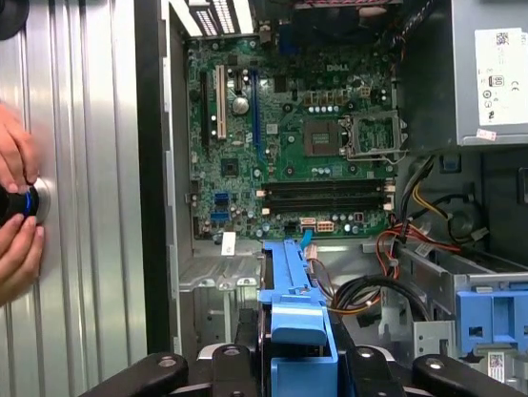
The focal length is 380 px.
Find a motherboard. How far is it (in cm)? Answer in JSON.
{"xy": [295, 139], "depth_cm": 45.1}
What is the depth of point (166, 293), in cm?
30.1
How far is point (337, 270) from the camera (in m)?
0.463
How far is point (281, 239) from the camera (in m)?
0.452
